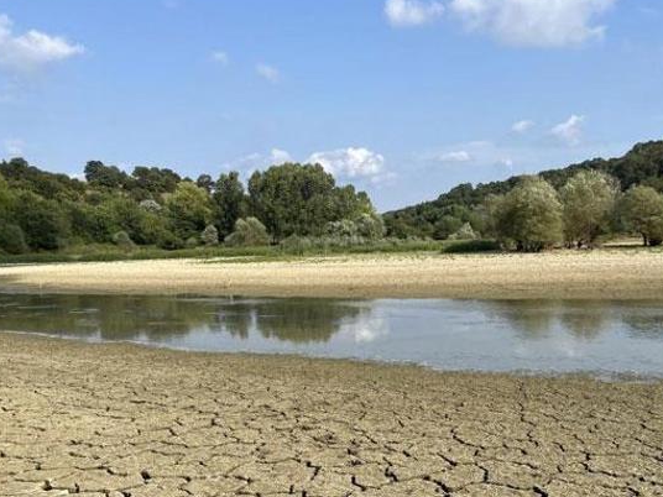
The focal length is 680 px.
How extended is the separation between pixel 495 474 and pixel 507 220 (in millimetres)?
47550

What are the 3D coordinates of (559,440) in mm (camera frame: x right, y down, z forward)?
(2467, 2082, 7137)

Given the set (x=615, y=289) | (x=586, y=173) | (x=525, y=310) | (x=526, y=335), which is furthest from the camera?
(x=586, y=173)

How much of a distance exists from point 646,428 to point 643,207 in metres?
45.2

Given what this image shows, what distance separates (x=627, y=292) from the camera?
24314mm

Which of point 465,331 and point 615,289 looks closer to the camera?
point 465,331

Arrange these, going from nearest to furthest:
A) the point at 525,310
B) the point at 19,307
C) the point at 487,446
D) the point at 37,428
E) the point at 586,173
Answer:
the point at 487,446, the point at 37,428, the point at 525,310, the point at 19,307, the point at 586,173

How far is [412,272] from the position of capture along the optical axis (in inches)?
1361

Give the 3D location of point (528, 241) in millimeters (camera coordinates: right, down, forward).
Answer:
(14889, -510, 50010)

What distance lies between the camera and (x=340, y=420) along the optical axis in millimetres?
8468

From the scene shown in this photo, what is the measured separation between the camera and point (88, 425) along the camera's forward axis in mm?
8806

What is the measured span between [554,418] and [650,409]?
1344mm

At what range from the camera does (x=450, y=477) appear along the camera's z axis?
619 cm

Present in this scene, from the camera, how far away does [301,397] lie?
9.96 m

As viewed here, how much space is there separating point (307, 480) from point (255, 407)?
3186 millimetres

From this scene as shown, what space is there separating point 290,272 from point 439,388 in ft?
97.1

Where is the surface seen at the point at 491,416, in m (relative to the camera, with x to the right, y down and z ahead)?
(2.01, 2.10, 8.35)

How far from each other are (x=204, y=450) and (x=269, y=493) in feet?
5.25

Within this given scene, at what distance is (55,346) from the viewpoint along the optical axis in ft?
55.7

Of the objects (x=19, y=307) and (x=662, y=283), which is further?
(x=19, y=307)

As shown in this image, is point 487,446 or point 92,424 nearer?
point 487,446

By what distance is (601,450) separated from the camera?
6.72 meters

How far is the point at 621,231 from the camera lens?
52.4 m
